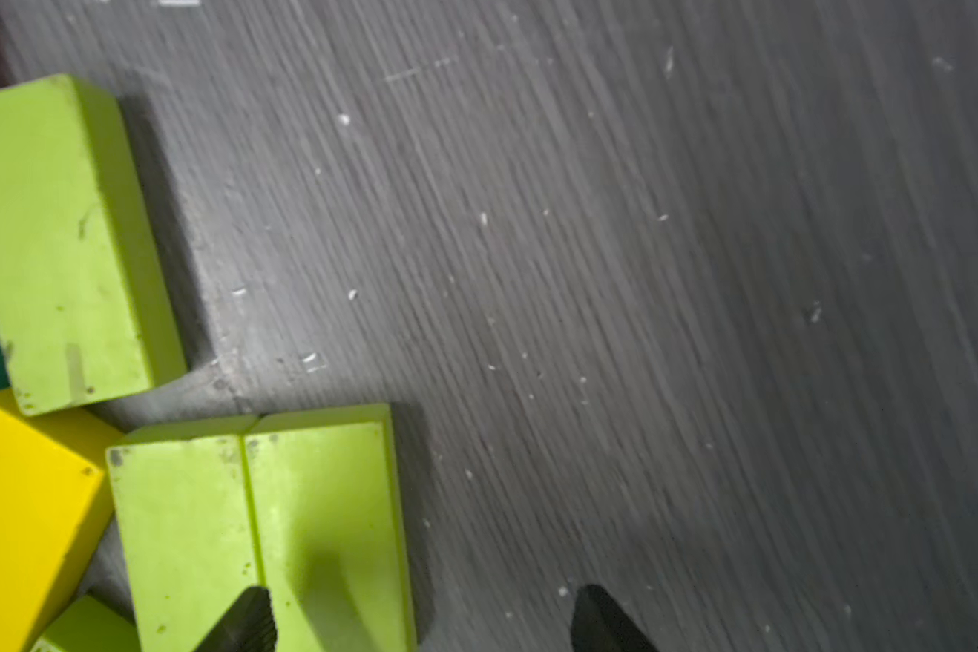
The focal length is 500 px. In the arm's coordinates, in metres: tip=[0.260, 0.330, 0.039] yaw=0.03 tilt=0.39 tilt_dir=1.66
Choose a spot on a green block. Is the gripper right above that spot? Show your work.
Green block: pixel (329, 555)
Going straight down, the gripper lands at: (439, 548)
Gap right in the image ≈ -0.023 m
Gap up in the image ≈ 0.005 m
Image right, in the arm's axes = (cos(yaw), sin(yaw)) = (cos(0.03), sin(0.03)) = (1.000, 0.030)
Image up, in the arm's axes = (-sin(yaw), cos(yaw)) = (-0.030, 1.000)
Move = gap right * image right + gap up * image up = -0.023 * (1.000, 0.030) + 0.005 * (-0.030, 1.000) = (-0.023, 0.004) m
New position = tip + move = (0.260, 0.330) + (-0.023, 0.004) = (0.237, 0.334) m
Length of the move = sqrt((-0.023)^2 + 0.004^2) = 0.023 m
Lined up (within 0.02 m)? 0.023 >= 0.02, so no
